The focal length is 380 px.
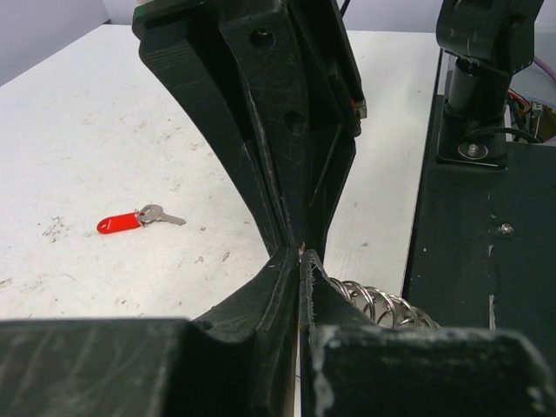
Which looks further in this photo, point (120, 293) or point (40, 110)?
point (40, 110)

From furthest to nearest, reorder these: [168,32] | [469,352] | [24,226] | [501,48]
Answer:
[24,226] → [501,48] → [168,32] → [469,352]

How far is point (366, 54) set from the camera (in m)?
0.587

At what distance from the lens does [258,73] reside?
0.134m

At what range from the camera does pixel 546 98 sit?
0.443 meters

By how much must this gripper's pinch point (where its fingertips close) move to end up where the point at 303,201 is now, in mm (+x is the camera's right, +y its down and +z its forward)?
(3, -22, 10)

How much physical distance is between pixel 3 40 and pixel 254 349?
2.833 ft

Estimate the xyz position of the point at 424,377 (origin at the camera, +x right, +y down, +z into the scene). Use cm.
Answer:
(1.2, 1.4, 2.9)

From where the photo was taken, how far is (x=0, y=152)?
20.77 inches

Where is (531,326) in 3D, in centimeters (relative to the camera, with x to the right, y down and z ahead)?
(18.4, 8.6, 25.4)

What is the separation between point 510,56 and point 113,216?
0.420 meters

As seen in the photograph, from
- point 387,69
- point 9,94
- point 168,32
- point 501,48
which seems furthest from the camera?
point 9,94

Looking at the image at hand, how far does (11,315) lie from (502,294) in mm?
406

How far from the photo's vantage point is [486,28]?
0.324 metres

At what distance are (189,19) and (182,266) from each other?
25.1 centimetres

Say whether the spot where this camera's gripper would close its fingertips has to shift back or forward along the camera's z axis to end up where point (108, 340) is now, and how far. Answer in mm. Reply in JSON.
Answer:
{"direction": "back", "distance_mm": 116}

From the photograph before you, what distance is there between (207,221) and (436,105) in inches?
12.55

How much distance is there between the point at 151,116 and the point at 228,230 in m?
0.259

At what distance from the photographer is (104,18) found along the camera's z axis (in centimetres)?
88.1

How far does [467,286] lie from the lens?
11.25 inches

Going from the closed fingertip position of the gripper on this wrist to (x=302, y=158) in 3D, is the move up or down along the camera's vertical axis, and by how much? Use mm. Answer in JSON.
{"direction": "up", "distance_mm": 39}

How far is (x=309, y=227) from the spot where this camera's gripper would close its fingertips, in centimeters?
1.9

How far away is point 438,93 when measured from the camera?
482mm

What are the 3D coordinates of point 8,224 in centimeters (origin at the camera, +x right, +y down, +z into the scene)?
(-28.5, 1.7, 42.2)

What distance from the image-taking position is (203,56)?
0.134 m

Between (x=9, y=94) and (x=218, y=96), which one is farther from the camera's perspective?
(x=9, y=94)

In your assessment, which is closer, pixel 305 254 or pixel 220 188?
pixel 305 254
